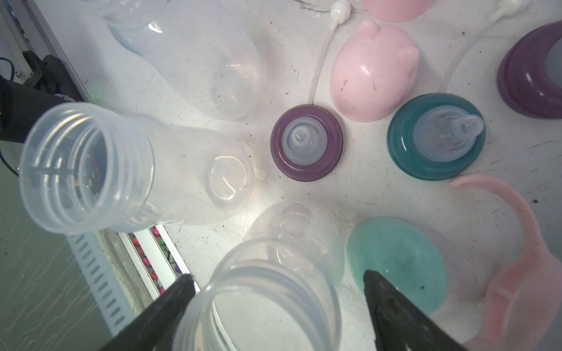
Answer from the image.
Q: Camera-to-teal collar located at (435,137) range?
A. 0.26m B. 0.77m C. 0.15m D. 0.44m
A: C. 0.15m
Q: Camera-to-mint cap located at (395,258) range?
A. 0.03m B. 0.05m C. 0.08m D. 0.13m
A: D. 0.13m
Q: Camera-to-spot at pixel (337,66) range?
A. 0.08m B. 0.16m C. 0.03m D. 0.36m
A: B. 0.16m
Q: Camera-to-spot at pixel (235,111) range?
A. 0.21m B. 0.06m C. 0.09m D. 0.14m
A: A. 0.21m
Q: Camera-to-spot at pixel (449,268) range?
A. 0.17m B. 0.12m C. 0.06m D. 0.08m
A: A. 0.17m
